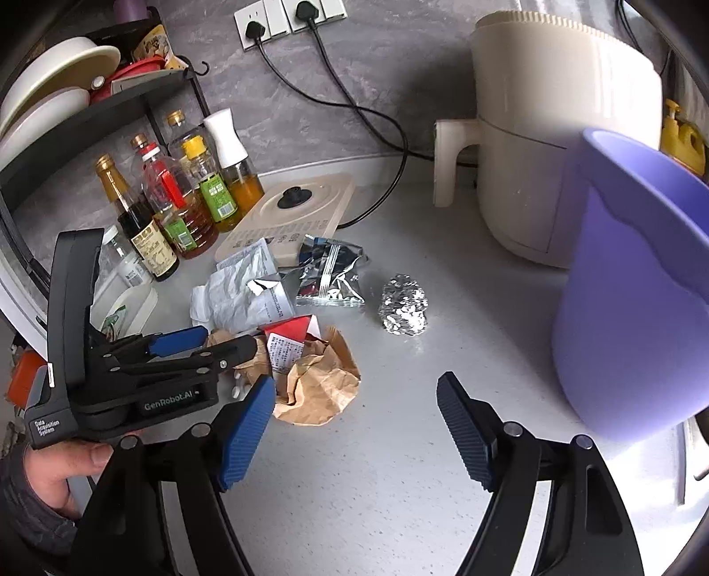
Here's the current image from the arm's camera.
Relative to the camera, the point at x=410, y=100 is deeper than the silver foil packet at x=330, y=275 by 2.8 inches.
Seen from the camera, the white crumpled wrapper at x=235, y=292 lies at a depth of 10.0 inches.
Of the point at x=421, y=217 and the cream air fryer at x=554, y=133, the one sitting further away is the point at x=421, y=217.
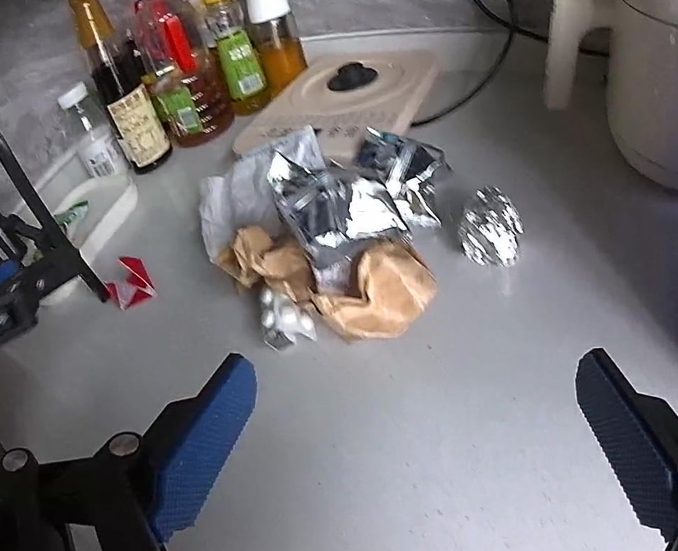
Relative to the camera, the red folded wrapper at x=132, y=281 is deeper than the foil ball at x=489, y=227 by 4.0 inches.
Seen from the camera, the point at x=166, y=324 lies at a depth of 12.4 inches.
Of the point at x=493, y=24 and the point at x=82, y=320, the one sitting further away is the point at x=493, y=24.
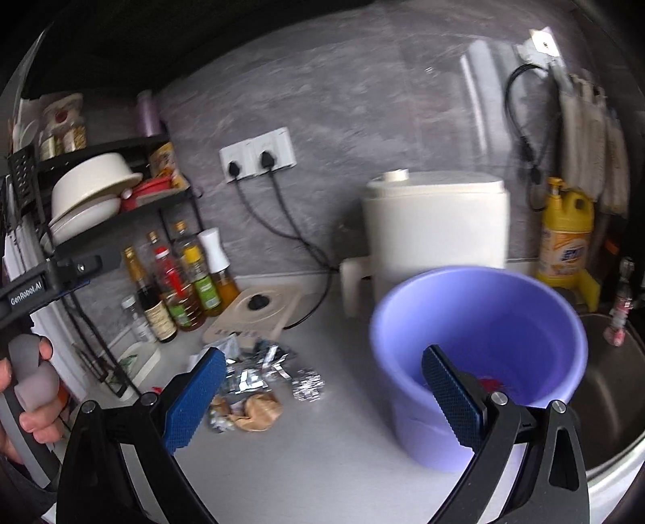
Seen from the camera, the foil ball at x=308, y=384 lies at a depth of 12.2 inches.
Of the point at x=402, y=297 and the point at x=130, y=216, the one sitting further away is the point at x=130, y=216.
